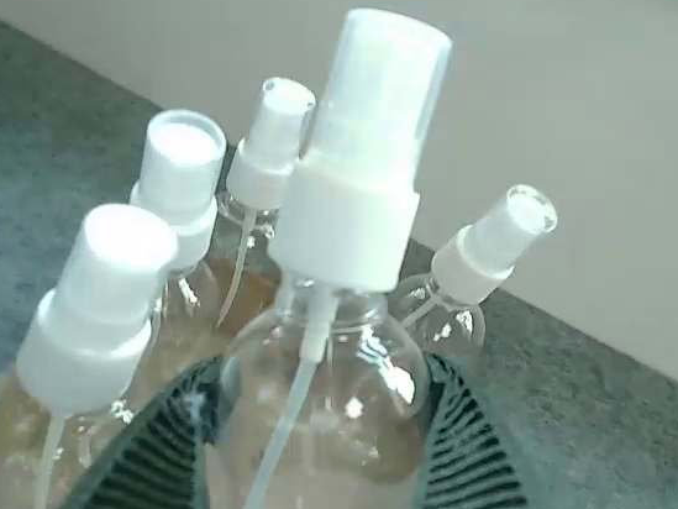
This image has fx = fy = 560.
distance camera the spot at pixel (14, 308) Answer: 25.2 centimeters
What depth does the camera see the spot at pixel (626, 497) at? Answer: 28.3 centimeters
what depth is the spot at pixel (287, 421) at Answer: 10.2 centimeters
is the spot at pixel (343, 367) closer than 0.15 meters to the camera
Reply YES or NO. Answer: YES
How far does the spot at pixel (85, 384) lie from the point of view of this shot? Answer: 11.1 centimeters
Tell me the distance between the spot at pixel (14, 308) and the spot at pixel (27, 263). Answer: 3.0 centimeters
